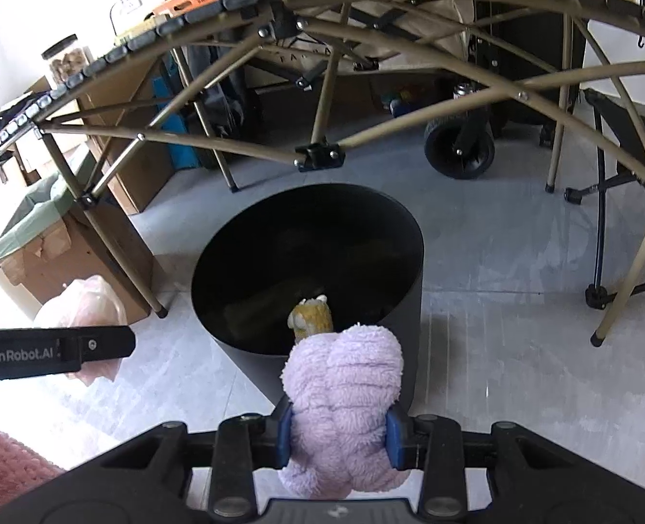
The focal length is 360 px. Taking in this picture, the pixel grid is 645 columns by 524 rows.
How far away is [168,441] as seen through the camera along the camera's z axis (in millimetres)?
74

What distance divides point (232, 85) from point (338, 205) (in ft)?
1.935

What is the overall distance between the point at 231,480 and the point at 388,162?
931mm

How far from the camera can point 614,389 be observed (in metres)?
0.390

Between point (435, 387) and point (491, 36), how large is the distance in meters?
0.623

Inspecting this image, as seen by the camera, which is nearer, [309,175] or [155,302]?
[155,302]

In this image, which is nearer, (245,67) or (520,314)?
(520,314)

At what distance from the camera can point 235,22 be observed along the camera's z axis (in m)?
0.264

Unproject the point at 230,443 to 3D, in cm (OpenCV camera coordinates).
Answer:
(-2.2, 4.2, 7.5)

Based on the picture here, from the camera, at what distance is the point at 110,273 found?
0.608 meters

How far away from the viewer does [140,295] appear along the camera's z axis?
691 millimetres

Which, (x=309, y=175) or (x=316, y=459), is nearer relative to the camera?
(x=316, y=459)

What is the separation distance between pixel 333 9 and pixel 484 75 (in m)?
0.556

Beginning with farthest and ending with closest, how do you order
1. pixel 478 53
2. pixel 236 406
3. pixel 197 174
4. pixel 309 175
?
pixel 197 174 → pixel 309 175 → pixel 478 53 → pixel 236 406

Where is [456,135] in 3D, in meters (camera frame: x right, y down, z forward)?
(0.297, -0.298, 0.747)

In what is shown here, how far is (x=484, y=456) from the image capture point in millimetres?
76

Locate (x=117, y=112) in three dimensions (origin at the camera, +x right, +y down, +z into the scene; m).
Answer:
(-0.577, -0.443, 0.838)

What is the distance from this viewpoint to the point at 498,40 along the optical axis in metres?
0.513

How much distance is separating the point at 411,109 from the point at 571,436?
102.9 centimetres

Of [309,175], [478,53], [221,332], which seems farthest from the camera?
[309,175]

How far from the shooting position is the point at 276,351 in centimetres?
49.2

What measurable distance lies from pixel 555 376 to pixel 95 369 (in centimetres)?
55.9

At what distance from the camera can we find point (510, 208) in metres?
0.710
